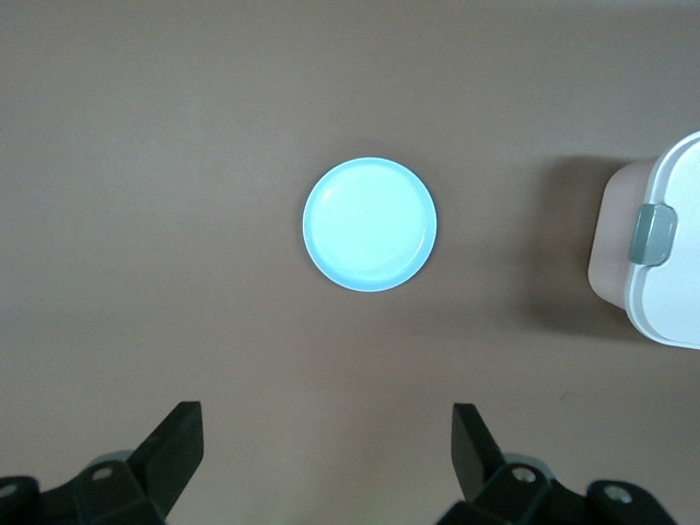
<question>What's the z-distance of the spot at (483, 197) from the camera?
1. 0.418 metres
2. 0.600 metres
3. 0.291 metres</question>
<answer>2</answer>
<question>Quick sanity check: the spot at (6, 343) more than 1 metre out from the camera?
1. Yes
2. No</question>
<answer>2</answer>
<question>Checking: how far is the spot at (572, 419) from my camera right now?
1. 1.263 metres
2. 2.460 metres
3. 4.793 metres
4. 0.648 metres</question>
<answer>4</answer>
